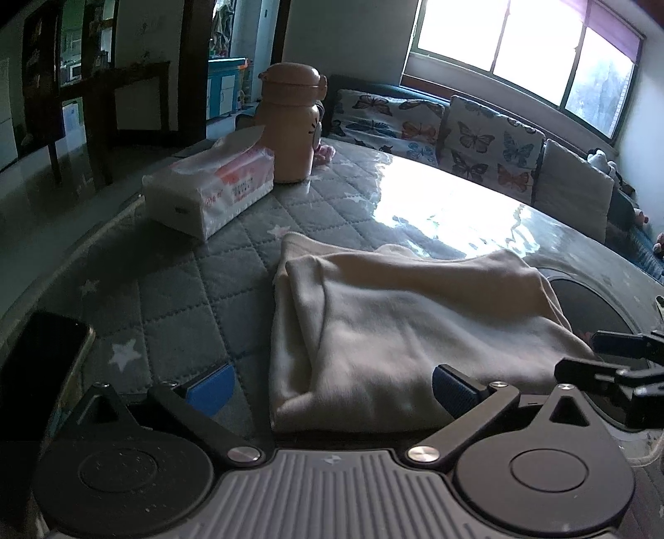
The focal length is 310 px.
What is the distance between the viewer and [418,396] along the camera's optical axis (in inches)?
6.34

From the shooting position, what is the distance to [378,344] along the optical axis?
0.183m

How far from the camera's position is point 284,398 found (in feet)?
0.510

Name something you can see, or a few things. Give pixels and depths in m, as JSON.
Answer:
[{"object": "tissue pack", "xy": [212, 189], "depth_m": 0.243}, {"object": "quilted table", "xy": [195, 282], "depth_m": 0.229}, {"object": "pink bottle", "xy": [291, 125], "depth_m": 0.325}]

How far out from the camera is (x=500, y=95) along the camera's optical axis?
1.870 metres

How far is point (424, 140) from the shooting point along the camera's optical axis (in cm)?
152.7

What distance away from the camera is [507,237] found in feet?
1.274

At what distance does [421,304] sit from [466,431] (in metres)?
0.148

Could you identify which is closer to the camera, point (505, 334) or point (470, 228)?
point (505, 334)

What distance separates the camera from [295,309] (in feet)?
0.683

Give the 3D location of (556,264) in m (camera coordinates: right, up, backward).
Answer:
(0.334, 0.040, -0.372)

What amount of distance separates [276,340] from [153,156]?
2580 millimetres

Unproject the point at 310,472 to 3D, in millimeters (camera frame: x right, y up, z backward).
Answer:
(-5, -37, -55)

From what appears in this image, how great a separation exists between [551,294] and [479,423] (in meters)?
0.256

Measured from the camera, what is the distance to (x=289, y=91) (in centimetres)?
29.9

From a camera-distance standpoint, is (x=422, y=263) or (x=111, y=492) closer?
(x=111, y=492)

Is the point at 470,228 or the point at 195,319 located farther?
the point at 470,228

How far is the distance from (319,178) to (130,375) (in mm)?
339
